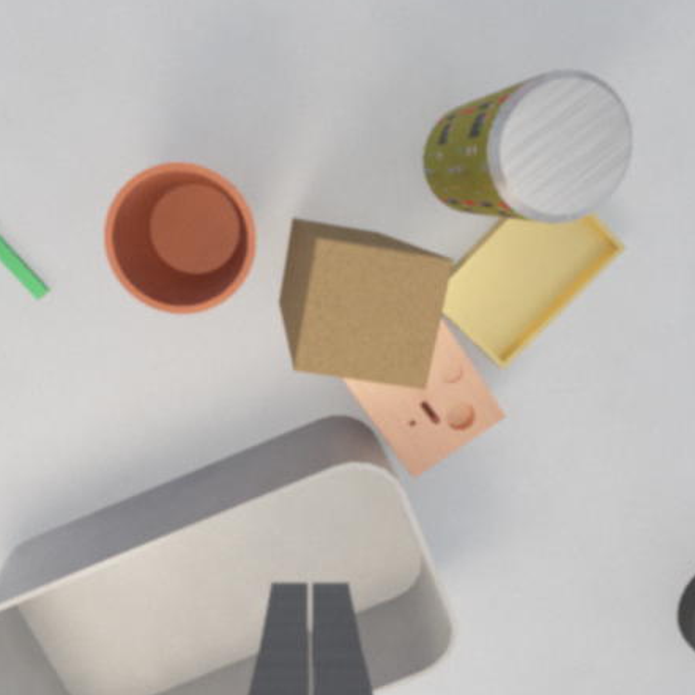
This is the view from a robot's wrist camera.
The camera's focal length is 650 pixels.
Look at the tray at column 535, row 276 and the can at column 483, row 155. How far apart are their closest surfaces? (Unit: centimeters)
0.6

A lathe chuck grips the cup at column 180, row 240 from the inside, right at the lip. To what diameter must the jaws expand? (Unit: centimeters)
6.6

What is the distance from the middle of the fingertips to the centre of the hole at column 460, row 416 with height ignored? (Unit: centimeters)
13.5

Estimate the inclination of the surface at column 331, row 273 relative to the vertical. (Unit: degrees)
90

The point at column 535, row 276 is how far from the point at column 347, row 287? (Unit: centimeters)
21.4

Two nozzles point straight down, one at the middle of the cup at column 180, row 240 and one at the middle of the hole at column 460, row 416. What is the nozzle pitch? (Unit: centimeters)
19.6

